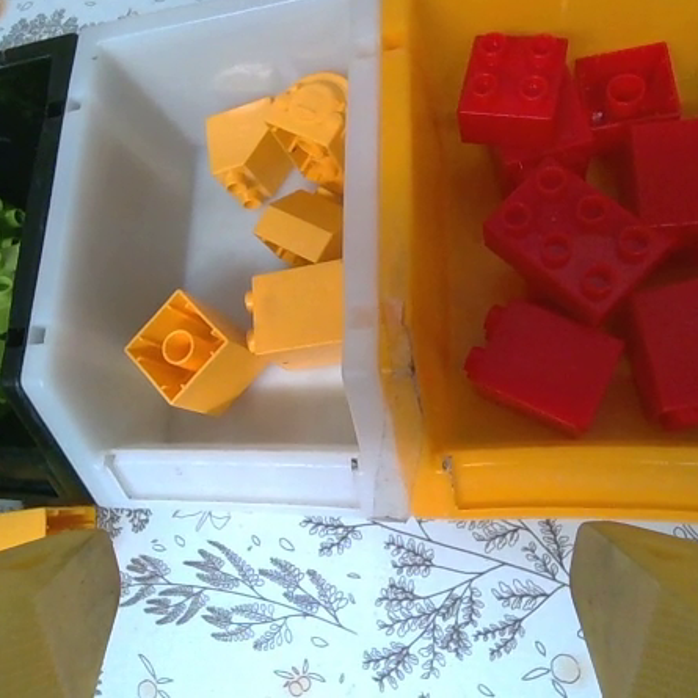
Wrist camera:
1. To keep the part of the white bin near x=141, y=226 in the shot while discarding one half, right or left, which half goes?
right
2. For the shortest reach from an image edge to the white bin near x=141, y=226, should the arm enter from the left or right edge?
left
